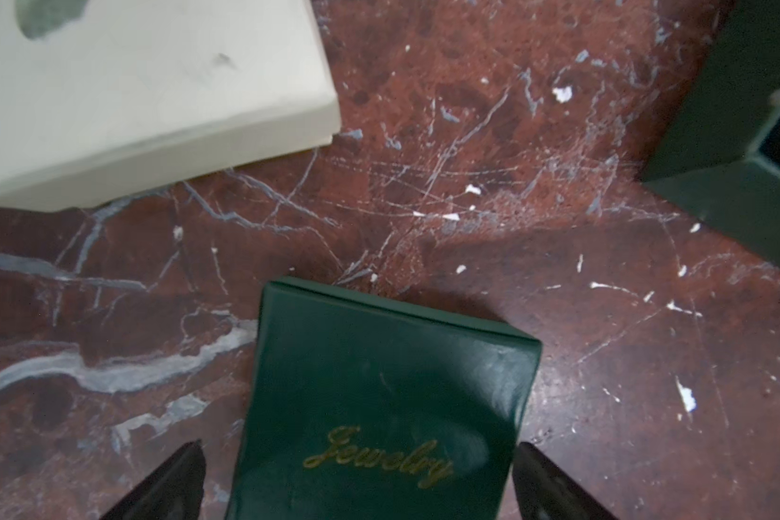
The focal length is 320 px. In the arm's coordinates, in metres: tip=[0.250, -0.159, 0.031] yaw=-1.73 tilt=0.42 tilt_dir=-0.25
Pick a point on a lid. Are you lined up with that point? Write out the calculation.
Lid: pixel (376, 392)
Going straight down, the gripper lands at: (361, 461)
Offset right in the picture ≈ 0.005 m
Offset up in the picture ≈ 0.021 m
Picture right, in the arm's axes = (cos(yaw), sin(yaw)) = (cos(-1.73), sin(-1.73)) = (-0.159, -0.987)
Picture up, in the arm's axes = (-sin(yaw), cos(yaw)) = (0.987, -0.159)
Move = offset right · picture right + offset up · picture up = 0.005 · (-0.159, -0.987) + 0.021 · (0.987, -0.159) = (0.020, -0.008) m
Target = tip + move = (0.250, -0.159) + (0.020, -0.008) = (0.270, -0.167) m
Distance to move = √(0.020² + (-0.008)²) = 0.022 m
Lined up (within 0.02 m)? 0.022 ≥ 0.02, so no
